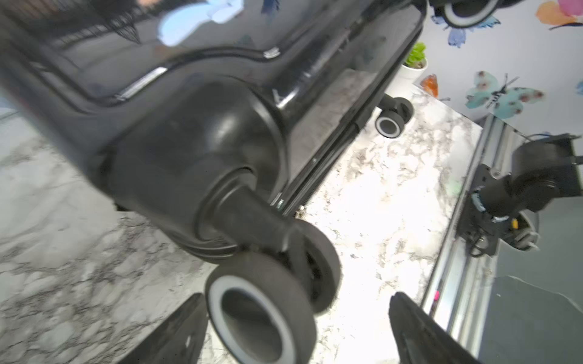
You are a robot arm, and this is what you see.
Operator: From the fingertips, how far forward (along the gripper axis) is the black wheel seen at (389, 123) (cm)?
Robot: Still 31.9 centimetres.
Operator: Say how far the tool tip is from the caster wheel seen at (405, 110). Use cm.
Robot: 38.7 centimetres away.
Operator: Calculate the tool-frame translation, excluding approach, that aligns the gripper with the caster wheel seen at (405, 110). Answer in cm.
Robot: You'd move 20.4 centimetres to the right and 3.4 centimetres up.
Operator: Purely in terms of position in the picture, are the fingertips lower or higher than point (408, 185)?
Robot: The fingertips are lower in the picture.
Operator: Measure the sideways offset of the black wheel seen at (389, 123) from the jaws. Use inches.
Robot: Looks like 6.9 inches to the right.
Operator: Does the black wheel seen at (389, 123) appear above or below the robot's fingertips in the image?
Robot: The black wheel seen at (389, 123) appears above the robot's fingertips in the image.
